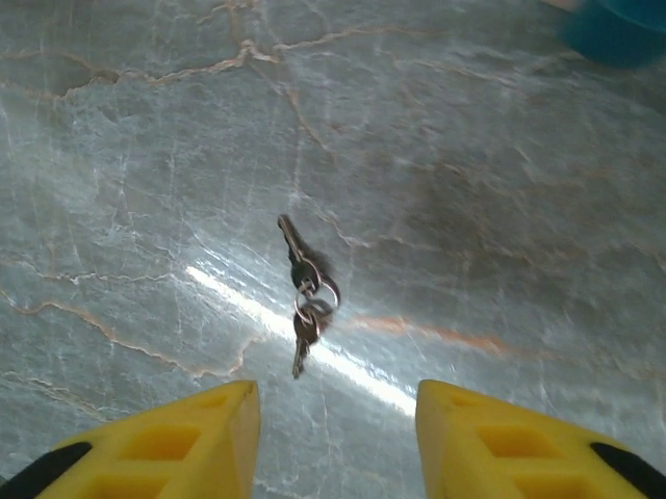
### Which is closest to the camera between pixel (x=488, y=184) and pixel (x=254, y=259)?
pixel (x=488, y=184)

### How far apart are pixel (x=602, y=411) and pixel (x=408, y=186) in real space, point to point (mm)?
96

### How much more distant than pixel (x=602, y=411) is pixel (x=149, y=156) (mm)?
26

